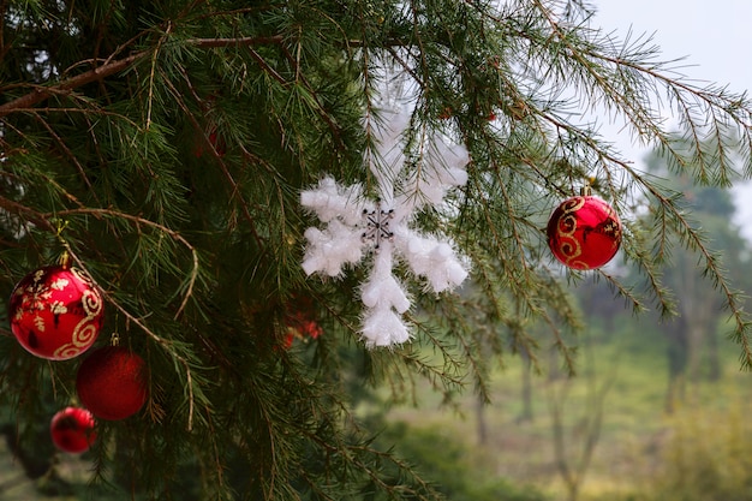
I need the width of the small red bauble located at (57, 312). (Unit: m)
0.059 meters
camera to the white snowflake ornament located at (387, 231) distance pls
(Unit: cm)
85.0 centimeters
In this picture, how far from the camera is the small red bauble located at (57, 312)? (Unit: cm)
78.1 centimeters
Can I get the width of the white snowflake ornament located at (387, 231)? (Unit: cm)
11.7 centimeters
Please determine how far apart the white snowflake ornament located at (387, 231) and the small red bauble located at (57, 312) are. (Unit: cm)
22.7 centimeters
